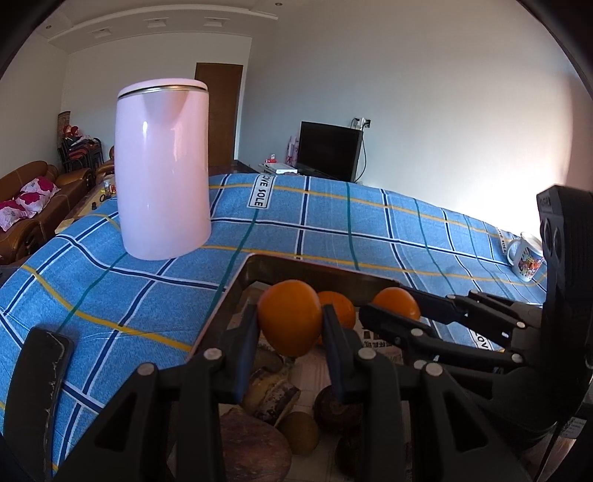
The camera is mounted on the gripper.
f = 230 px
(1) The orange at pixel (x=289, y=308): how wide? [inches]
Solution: Side to side, the width of the orange at pixel (x=289, y=308) is about 1.2 inches.
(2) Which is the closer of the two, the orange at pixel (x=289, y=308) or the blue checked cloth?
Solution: Of the two, the orange at pixel (x=289, y=308) and the blue checked cloth, the one nearest the camera is the orange.
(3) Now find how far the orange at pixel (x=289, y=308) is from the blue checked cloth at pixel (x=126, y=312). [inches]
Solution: Measured point to point, the blue checked cloth at pixel (x=126, y=312) and the orange at pixel (x=289, y=308) are 6.8 inches apart.
